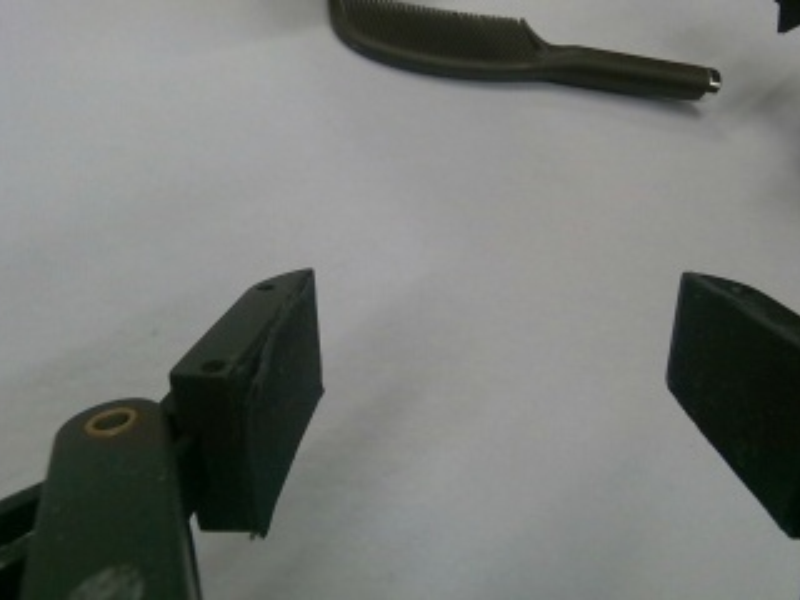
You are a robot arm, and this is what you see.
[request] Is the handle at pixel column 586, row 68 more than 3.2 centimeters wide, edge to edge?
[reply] no
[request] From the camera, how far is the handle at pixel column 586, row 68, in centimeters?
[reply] around 27.8 centimeters
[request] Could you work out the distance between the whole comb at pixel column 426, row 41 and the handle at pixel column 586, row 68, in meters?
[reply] around 0.086 meters
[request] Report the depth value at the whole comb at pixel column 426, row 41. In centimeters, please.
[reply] around 25.0 centimeters
